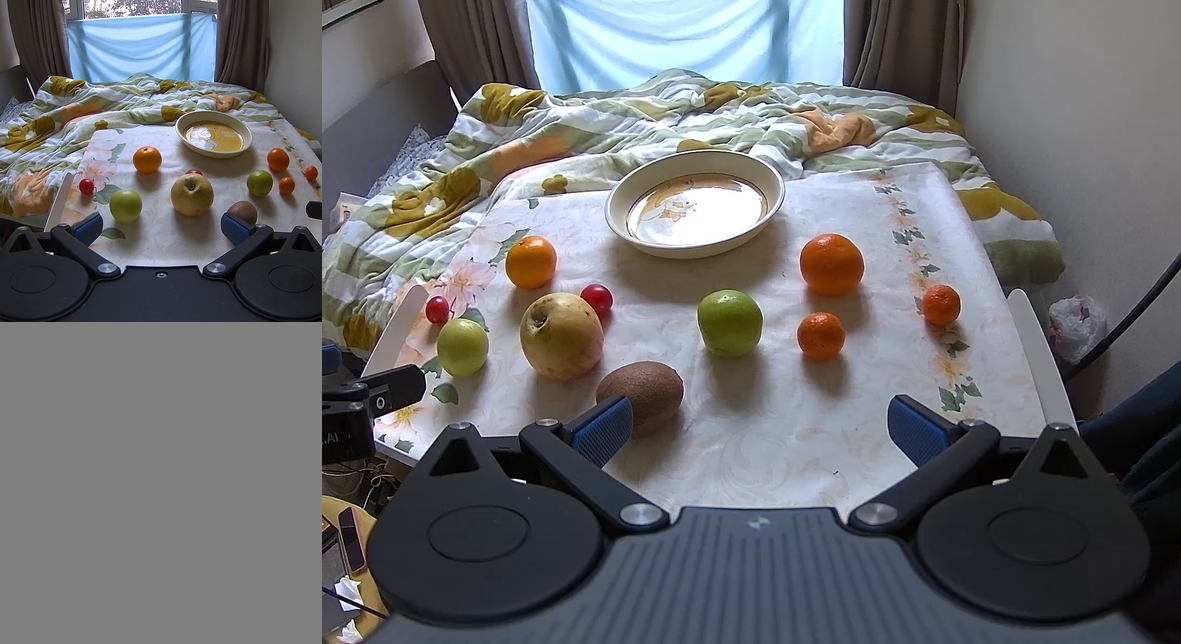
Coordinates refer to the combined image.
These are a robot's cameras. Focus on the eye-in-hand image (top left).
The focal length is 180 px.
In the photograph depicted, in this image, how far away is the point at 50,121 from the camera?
0.875m

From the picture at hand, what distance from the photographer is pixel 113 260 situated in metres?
0.244

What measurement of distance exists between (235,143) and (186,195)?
9.67 inches

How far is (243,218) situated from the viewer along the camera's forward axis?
253 millimetres

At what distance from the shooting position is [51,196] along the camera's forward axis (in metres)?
0.597

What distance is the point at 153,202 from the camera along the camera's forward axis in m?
0.327

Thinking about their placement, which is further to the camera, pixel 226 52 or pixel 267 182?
pixel 226 52

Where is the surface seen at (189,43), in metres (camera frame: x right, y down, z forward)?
(0.246, -1.038, 1.372)

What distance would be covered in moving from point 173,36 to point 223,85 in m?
0.615

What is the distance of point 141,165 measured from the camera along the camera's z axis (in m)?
0.358

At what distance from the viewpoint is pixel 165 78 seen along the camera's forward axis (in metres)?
1.570

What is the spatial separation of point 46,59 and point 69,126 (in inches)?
34.77

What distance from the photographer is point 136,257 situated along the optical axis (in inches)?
9.83

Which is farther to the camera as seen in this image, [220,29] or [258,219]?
[220,29]

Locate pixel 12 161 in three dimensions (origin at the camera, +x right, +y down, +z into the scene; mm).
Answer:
(-715, -12, 679)

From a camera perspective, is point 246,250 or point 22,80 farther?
point 22,80

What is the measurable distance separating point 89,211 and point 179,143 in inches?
10.49
